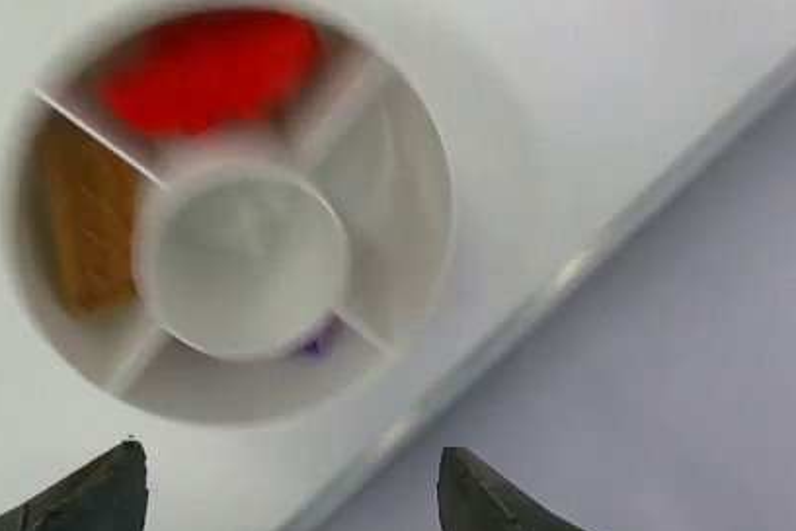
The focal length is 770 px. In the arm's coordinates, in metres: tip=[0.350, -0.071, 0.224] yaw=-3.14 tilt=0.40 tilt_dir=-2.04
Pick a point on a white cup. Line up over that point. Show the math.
White cup: at (237, 243)
Going straight down, the gripper lands at: (235, 241)
Offset right in the image ≈ 0.001 m
Offset up in the image ≈ -0.002 m
Image right, in the arm's axes = (cos(yaw), sin(yaw)) = (cos(-3.14), sin(-3.14)) = (-1.000, -0.002)
Image up, in the arm's axes = (-sin(yaw), cos(yaw)) = (0.002, -1.000)
Move = offset right × image right + offset up × image up = 0.001 × (-1.000, -0.002) + (-0.002) × (0.002, -1.000) = (-0.001, 0.002) m
New position = tip + move = (0.350, -0.071) + (-0.001, 0.002) = (0.349, -0.069) m
Length of the move = √((-0.001)² + 0.002²) = 0.002 m
Lined up before the move (within 0.02 m)? 0.002 < 0.02, so yes
